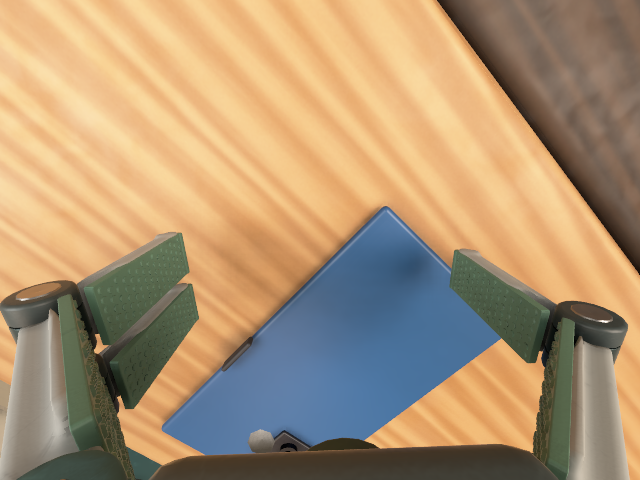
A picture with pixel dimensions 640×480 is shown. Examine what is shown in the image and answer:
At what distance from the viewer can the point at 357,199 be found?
19.0cm

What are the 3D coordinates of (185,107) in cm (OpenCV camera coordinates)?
(-8.3, -8.2, 17.0)

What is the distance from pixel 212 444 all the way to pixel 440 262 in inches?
10.20

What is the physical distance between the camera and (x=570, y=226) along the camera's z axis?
0.199 meters

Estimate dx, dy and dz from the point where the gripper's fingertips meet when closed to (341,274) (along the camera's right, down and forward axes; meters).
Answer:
(0.014, 0.004, 0.025)

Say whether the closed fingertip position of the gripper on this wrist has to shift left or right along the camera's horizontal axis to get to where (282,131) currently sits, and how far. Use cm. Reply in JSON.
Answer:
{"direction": "left", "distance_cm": 2.5}

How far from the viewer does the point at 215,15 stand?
155 mm

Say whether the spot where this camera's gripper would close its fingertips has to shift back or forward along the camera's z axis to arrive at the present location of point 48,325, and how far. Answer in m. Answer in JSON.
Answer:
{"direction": "back", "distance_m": 0.095}

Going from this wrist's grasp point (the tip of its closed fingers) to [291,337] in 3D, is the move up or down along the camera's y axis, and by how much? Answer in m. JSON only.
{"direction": "down", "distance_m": 0.056}

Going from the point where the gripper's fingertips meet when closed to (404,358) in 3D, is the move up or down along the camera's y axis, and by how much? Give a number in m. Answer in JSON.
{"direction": "down", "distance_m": 0.076}

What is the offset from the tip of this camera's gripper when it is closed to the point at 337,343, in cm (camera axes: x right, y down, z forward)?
(1.3, 6.2, 4.5)

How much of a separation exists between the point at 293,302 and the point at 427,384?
0.138 metres

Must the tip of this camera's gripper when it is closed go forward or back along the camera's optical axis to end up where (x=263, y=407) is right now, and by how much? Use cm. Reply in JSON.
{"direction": "forward", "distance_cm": 6.5}

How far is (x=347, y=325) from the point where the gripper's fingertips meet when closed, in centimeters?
6.3

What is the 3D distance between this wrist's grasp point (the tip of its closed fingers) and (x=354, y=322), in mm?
63

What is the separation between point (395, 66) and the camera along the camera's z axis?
16.5cm

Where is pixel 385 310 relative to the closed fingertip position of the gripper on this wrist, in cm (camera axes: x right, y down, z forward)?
(4.9, 3.3, 3.5)

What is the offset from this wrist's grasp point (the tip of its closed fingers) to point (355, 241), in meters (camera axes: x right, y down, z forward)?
(0.024, -0.020, 0.017)

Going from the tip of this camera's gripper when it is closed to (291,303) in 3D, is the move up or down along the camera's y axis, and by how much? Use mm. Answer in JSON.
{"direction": "down", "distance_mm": 27}

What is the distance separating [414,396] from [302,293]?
0.139 meters
